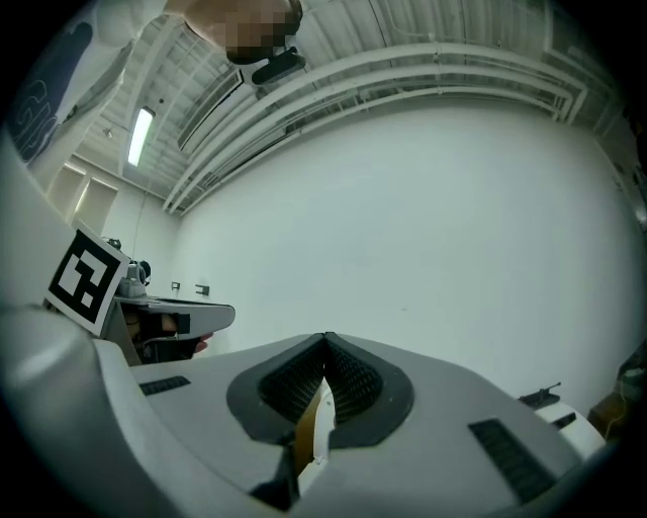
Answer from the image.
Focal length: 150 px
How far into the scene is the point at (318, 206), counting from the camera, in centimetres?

approx. 92.6 cm

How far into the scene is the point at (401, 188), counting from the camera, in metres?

approx. 0.726 m

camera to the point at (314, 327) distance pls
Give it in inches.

approx. 29.3 in

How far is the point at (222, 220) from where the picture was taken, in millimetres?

approx. 1456 mm

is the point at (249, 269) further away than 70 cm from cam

yes

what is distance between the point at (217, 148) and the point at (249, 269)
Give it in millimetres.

approx. 1467 mm

